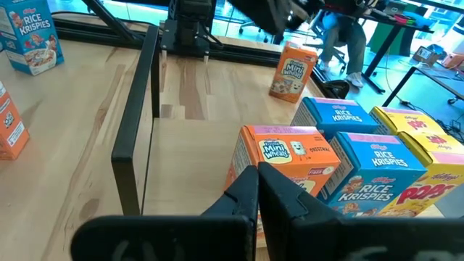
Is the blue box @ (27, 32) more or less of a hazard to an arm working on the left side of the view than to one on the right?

more

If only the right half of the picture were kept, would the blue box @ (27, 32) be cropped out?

yes

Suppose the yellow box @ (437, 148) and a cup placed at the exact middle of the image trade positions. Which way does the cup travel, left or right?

right

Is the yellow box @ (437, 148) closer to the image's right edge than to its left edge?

yes

